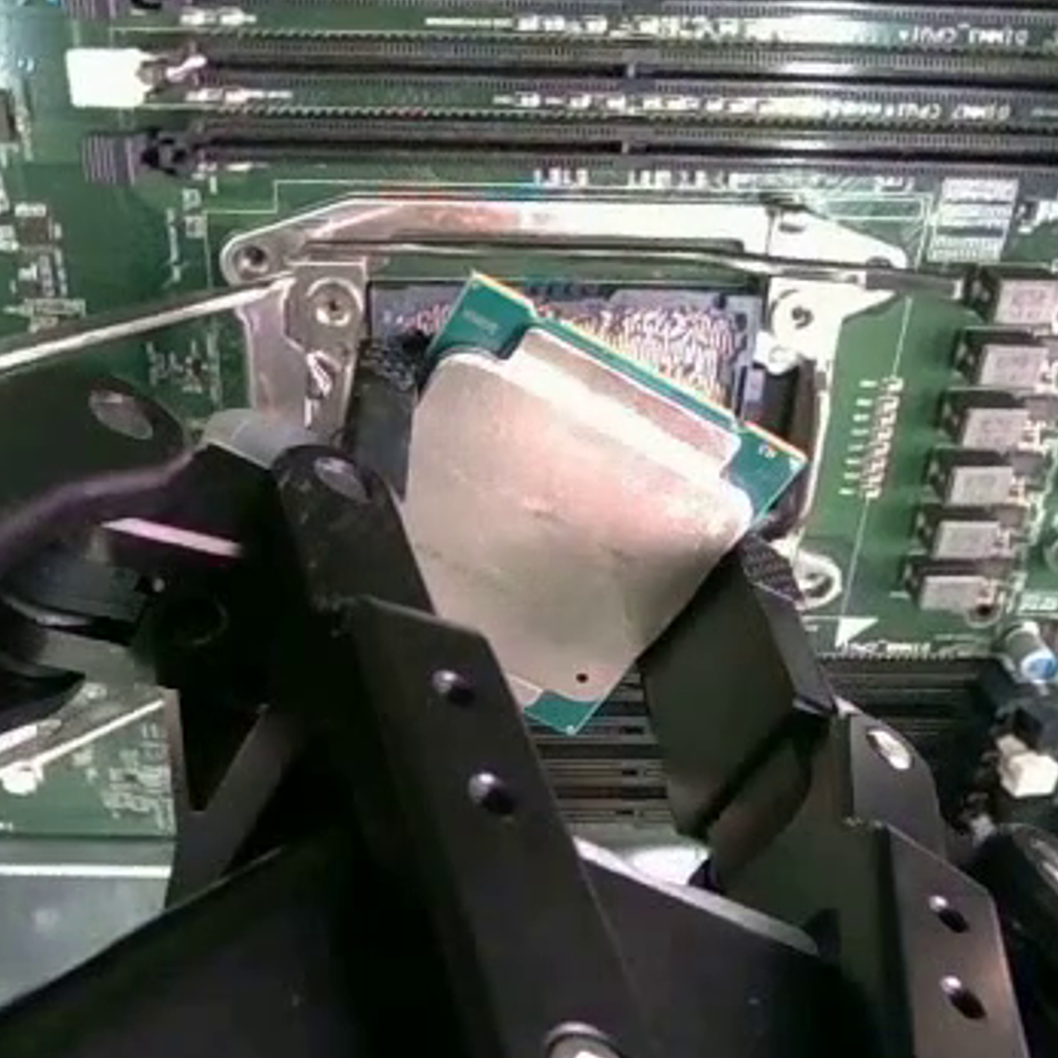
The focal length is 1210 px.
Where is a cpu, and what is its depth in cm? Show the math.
Pixel: (593, 492)
Edge pixels: (411, 431), (688, 598)
Span in the image = √((688 - 411)² + (598 - 431)²) = 323 px
Real span ≈ 4.0 cm
Distance from the camera = focal length × real span / span in the image = 1210 × 4.0 / 323 = 15.0 cm
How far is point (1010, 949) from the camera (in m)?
0.110
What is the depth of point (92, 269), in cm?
18.2
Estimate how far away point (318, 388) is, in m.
0.186
